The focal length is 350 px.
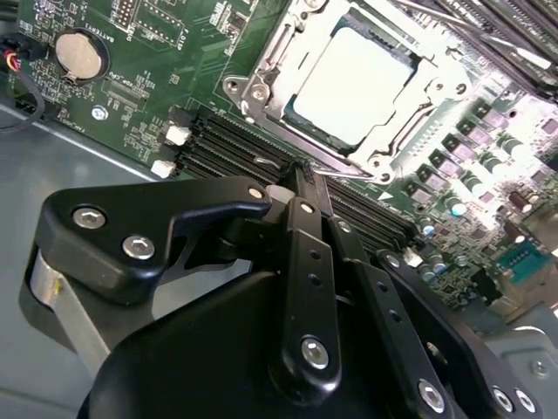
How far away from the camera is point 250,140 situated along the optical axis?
0.588 ft

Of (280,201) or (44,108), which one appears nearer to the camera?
(280,201)

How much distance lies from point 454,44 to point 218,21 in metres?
0.11

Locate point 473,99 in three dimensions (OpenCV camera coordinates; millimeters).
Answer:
(96, -52, 168)

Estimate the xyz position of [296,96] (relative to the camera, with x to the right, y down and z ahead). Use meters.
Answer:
(0.009, -0.052, 0.163)

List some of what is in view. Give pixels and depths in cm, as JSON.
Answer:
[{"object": "cpu", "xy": [354, 83], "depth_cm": 15.7}]

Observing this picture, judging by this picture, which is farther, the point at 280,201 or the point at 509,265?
the point at 509,265

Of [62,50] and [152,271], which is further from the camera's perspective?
[62,50]

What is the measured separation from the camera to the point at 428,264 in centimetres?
22.3

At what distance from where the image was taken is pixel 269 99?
0.16m

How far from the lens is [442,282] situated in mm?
235

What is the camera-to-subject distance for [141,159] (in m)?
0.19

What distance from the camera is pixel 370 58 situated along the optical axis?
151 mm

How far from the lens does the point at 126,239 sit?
7.4cm

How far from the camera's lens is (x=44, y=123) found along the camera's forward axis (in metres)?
0.17

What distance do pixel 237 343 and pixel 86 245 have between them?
36 mm

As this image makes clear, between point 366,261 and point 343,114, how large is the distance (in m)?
0.08

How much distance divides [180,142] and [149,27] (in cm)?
5.2
